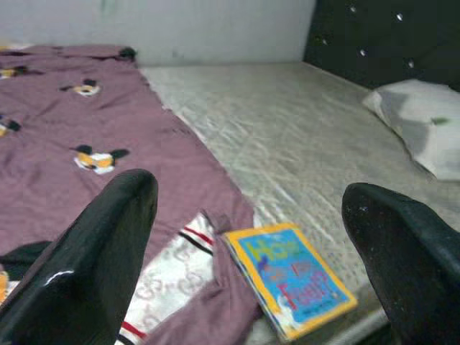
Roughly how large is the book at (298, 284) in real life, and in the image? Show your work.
Real span ≈ 18.2 cm
Endpoints: (265, 226), (321, 325)
Span in the image = √((321 - 265)² + (325 - 226)²) = 114 px
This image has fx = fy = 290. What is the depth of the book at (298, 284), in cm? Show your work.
Distance from the camera = focal length × real span / span in the image = 290 × 18.2 / 114 = 46.3 cm
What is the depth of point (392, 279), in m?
0.075
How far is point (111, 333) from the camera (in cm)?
7.2
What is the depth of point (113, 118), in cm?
85.6
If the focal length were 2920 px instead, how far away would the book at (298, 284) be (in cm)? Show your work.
Distance from the camera = focal length × real span / span in the image = 2920 × 18.2 / 114 = 466.2 cm
